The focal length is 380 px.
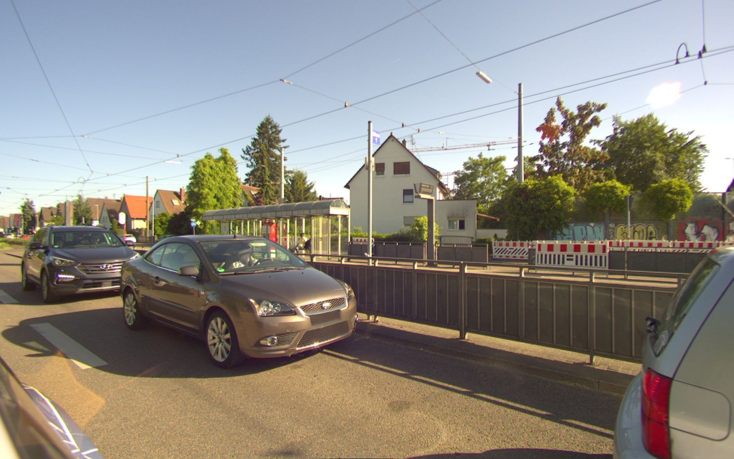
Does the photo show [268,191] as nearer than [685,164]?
No

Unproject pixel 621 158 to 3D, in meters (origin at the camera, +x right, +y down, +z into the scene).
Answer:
(28.60, -7.50, 41.96)

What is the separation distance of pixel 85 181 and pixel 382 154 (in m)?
25.7

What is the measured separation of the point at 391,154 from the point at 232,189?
24.1 m

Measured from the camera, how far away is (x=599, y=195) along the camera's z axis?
20.4 m

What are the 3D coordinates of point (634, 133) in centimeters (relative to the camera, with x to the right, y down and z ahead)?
(2854, -963, 3983)

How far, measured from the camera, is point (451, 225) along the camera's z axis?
38128 millimetres

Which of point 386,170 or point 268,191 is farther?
point 268,191

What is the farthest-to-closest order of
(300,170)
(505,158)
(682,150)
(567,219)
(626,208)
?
(300,170)
(505,158)
(682,150)
(567,219)
(626,208)

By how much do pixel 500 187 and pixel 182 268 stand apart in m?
59.8

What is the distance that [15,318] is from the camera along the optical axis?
6.63 metres

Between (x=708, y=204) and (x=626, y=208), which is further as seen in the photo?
(x=708, y=204)

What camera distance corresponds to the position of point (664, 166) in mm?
39102

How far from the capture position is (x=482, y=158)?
5799 cm

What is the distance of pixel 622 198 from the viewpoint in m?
19.9

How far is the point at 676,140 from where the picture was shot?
131 feet

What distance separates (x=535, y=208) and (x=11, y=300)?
22.6 metres

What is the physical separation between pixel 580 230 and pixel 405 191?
19810mm

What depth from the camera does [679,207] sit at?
19324mm

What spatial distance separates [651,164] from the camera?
43095 millimetres

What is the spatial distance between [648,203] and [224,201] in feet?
147

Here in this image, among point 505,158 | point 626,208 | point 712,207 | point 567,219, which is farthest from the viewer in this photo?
point 505,158

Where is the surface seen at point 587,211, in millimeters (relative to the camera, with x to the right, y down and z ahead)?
(12608, -913, 21316)
